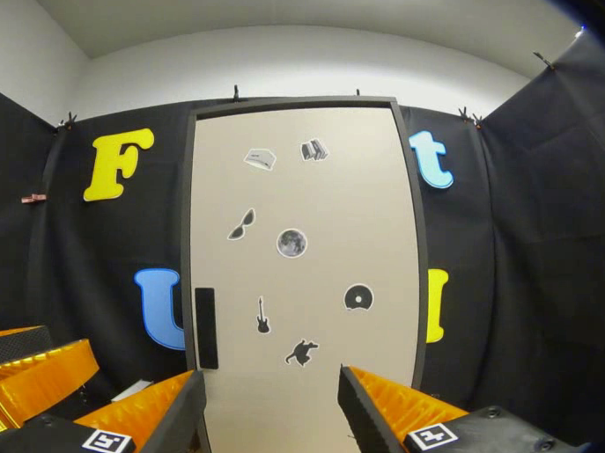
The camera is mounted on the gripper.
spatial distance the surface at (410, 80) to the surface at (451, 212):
0.932 metres
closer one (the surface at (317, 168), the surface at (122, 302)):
the surface at (317, 168)
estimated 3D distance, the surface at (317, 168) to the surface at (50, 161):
1.156 metres
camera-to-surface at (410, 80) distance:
1.311 metres
